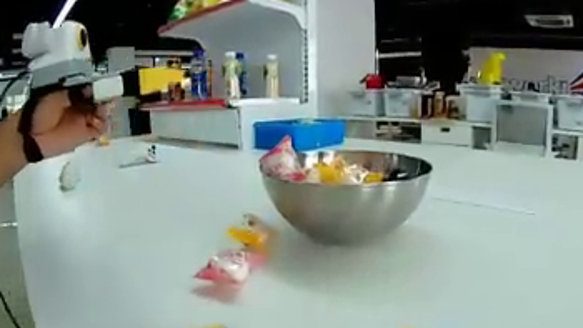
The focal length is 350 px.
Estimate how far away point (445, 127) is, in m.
2.434
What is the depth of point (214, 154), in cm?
109.4
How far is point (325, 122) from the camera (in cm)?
119.4
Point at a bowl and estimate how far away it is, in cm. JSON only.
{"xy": [328, 212], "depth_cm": 33.2}
